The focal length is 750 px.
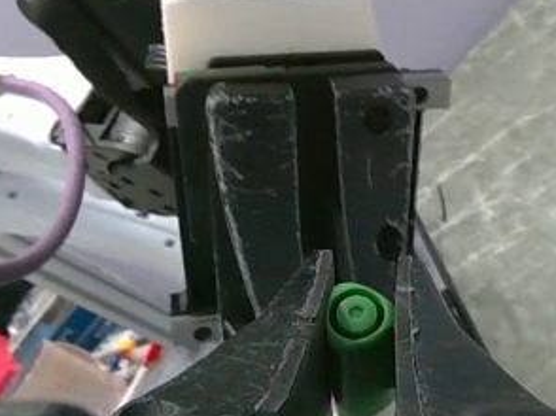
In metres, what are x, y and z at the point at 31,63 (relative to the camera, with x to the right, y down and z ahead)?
(-0.122, -0.073, 0.391)

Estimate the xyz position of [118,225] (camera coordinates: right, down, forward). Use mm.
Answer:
(-97, 11, 478)

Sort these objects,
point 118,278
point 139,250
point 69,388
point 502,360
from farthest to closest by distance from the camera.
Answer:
point 69,388 > point 118,278 > point 139,250 > point 502,360

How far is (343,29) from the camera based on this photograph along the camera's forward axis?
0.662ft

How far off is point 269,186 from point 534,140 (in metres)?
0.401

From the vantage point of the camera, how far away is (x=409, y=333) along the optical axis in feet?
0.332

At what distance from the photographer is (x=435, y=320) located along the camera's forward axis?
10.6cm

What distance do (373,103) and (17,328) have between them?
1046 mm

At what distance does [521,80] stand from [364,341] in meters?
0.525

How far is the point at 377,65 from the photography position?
197 millimetres

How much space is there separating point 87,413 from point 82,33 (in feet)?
0.779

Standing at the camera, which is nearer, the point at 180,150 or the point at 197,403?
the point at 197,403

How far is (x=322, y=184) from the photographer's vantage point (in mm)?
197

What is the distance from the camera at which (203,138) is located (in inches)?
7.77

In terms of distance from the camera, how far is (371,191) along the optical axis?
192 mm

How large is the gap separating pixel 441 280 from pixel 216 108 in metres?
0.391

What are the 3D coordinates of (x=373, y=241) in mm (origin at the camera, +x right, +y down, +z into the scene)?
(25, 9, 193)

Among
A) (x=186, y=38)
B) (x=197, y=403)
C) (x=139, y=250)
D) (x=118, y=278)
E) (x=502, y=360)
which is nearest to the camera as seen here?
(x=197, y=403)

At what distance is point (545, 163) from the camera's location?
513 mm

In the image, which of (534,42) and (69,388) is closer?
(534,42)

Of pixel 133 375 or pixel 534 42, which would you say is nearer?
pixel 534 42

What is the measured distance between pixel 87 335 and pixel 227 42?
954 mm

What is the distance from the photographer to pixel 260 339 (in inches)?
4.04
